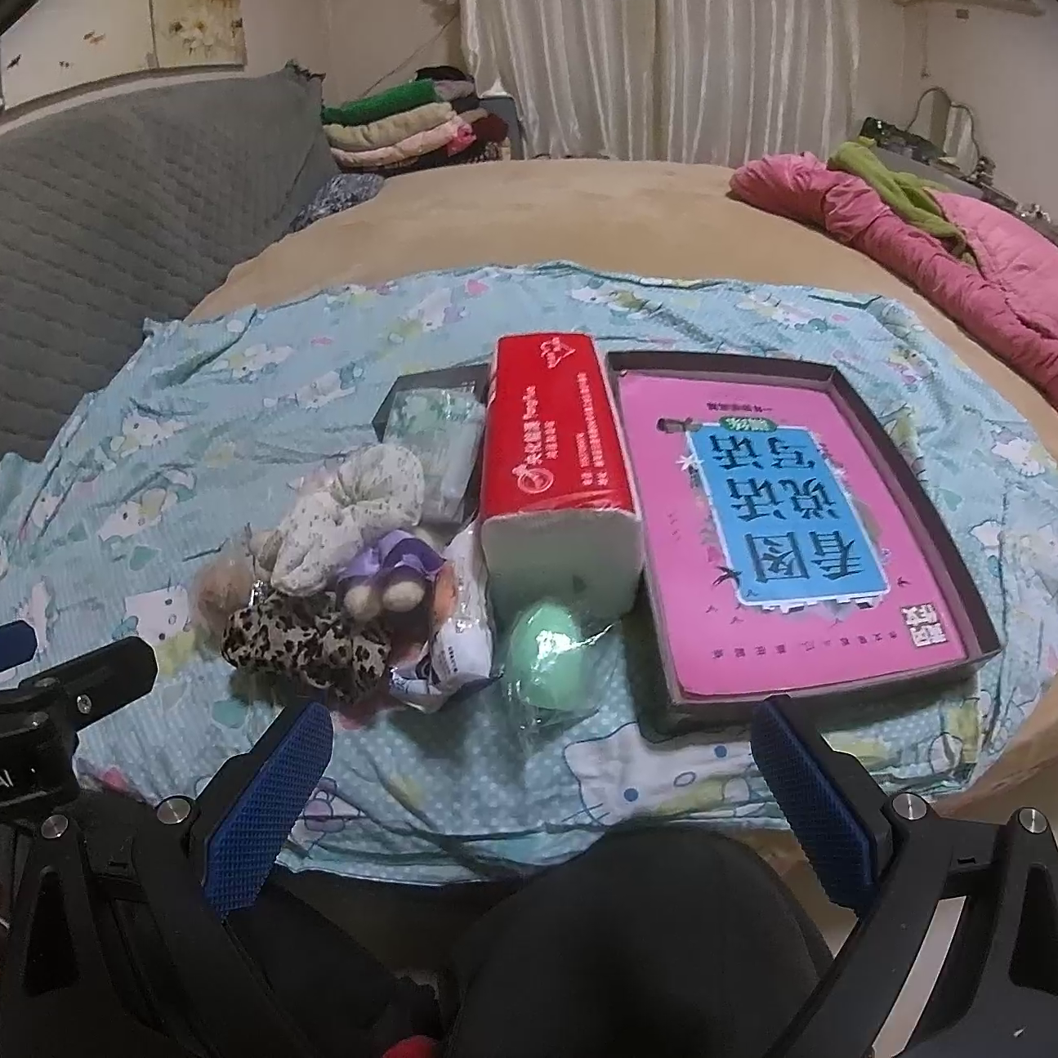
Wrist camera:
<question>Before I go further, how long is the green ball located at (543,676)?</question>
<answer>About 5.3 cm.</answer>
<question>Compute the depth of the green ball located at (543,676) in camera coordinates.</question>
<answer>22.7 cm or so.</answer>
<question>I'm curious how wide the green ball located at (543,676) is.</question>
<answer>I'd say 3.7 cm.</answer>
